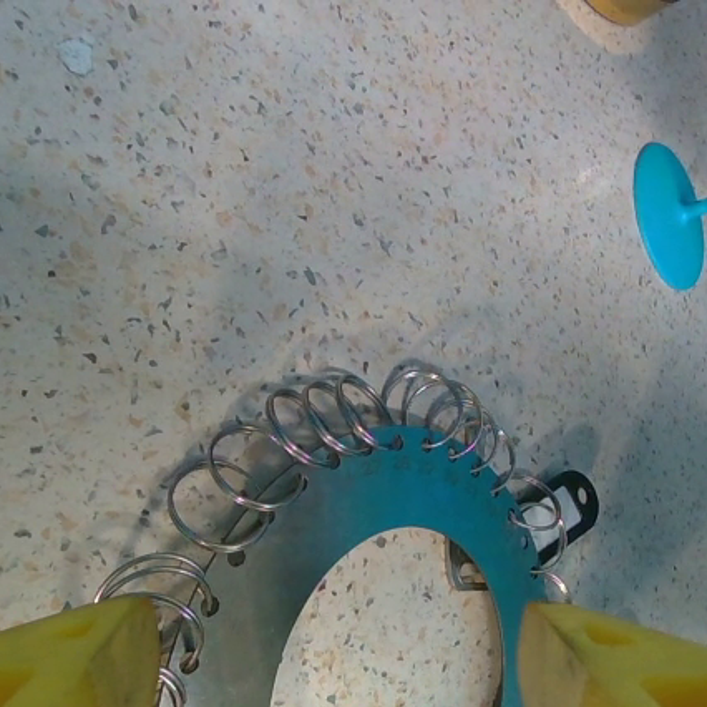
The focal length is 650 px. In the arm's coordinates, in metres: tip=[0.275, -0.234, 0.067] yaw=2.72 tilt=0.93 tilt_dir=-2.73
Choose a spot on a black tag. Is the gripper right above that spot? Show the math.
Black tag: at (566, 495)
Going straight down, the gripper lands at: (164, 594)
Offset right in the picture ≈ 0.149 m
Offset up in the picture ≈ 0.023 m
Picture right, in the arm's axes = (cos(yaw), sin(yaw)) = (cos(2.72), sin(2.72)) = (-0.912, 0.409)
Picture up, in the arm's axes = (-sin(yaw), cos(yaw)) = (-0.409, -0.912)
Move = offset right · picture right + offset up · picture up = 0.149 · (-0.912, 0.409) + 0.023 · (-0.409, -0.912) = (-0.145, 0.040) m
New position = tip + move = (0.275, -0.234) + (-0.145, 0.040) = (0.130, -0.194) m
Length of the move = √((-0.145)² + 0.040²) = 0.150 m
Lined up (within 0.02 m)? 0.150 ≥ 0.02, so no
